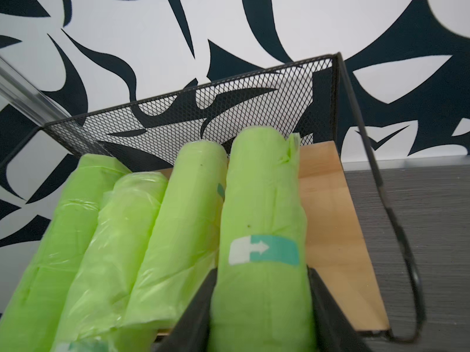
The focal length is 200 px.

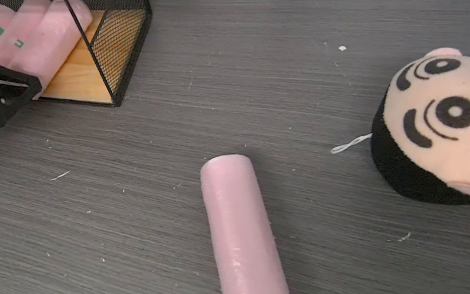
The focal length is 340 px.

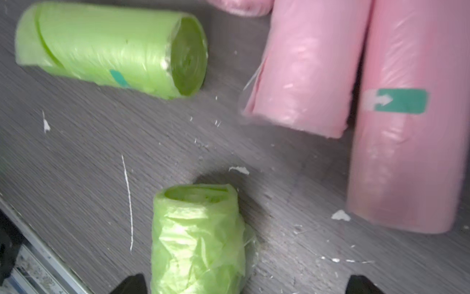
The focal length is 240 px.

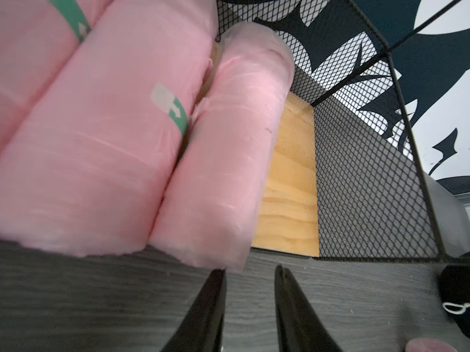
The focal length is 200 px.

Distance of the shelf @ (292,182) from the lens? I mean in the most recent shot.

approx. 16.8 centimetres

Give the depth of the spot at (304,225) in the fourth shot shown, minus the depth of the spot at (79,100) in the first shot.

-22.0 centimetres

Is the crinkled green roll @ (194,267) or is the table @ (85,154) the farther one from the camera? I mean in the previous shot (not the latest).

the table

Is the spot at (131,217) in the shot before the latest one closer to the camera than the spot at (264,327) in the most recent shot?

no

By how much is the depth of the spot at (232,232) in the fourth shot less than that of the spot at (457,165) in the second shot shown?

18.2 centimetres

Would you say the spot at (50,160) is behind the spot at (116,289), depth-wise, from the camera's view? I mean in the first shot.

yes

